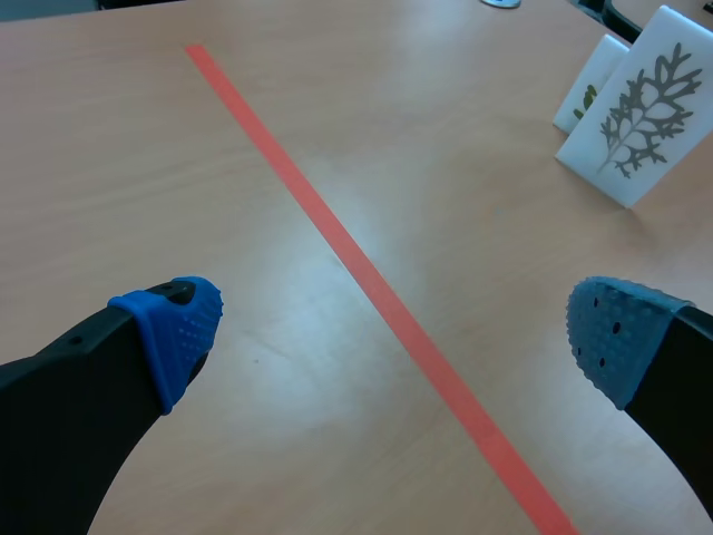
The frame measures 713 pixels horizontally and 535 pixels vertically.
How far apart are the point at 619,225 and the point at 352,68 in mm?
311

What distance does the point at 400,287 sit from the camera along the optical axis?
32.5 cm

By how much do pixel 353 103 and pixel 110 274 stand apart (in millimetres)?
275

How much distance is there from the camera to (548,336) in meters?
0.323

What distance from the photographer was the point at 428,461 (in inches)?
10.28

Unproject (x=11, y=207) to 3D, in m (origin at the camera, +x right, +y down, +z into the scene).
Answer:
(-0.248, -0.049, 0.309)

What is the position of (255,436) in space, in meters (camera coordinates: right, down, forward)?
(-0.061, 0.093, 0.254)

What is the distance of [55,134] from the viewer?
0.352m

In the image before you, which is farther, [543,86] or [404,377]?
[543,86]

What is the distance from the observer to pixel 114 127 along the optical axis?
366mm

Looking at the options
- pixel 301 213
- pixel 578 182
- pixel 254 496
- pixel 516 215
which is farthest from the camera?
pixel 578 182

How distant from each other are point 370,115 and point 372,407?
0.286 m

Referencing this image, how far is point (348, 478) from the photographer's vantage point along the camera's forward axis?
249 mm

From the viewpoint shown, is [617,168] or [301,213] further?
[617,168]

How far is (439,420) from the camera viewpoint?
0.276 meters

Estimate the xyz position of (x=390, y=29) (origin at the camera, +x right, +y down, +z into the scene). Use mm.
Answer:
(36, -297, 524)

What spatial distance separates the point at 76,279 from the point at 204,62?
0.260m

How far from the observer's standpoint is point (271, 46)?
465mm

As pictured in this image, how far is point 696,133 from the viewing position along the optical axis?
34.4 cm

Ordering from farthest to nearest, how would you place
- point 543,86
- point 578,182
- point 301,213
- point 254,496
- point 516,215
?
point 543,86, point 578,182, point 516,215, point 301,213, point 254,496

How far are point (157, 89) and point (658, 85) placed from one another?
0.429 metres

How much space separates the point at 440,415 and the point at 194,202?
238mm
